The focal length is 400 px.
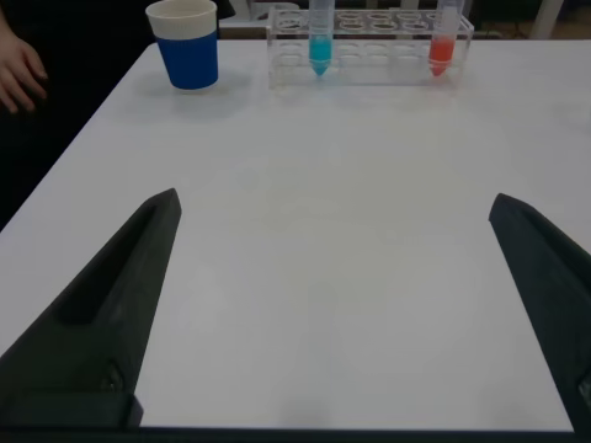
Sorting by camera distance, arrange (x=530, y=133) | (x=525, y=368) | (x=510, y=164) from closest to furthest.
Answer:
(x=525, y=368)
(x=510, y=164)
(x=530, y=133)

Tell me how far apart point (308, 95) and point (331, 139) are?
0.10 meters

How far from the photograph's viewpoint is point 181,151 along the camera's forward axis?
1.298 feet

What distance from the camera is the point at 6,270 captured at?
290 millimetres

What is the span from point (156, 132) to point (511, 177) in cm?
35.5

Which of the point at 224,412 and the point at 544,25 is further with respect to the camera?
the point at 544,25

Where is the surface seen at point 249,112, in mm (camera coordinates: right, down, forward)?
(-52, -123, 450)

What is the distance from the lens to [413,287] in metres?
0.27

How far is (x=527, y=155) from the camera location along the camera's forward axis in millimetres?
387

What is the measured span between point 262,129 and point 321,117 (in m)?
0.07

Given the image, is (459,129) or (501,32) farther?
(501,32)

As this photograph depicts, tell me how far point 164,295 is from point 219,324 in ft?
0.15

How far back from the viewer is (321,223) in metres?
0.32

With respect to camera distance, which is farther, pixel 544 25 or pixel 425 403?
pixel 544 25

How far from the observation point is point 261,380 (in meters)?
0.23

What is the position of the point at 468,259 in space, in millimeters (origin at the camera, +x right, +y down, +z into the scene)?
(128, 28, 292)

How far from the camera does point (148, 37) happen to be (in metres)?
0.85

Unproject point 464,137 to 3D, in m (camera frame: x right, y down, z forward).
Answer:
(0.176, -0.088, 0.410)

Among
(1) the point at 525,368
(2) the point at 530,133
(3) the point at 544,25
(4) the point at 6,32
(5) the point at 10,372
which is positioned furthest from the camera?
(3) the point at 544,25

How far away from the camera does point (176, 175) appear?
36.9 centimetres

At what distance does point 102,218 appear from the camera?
1.077ft

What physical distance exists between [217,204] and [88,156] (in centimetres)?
15.6

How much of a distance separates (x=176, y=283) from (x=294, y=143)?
194 millimetres
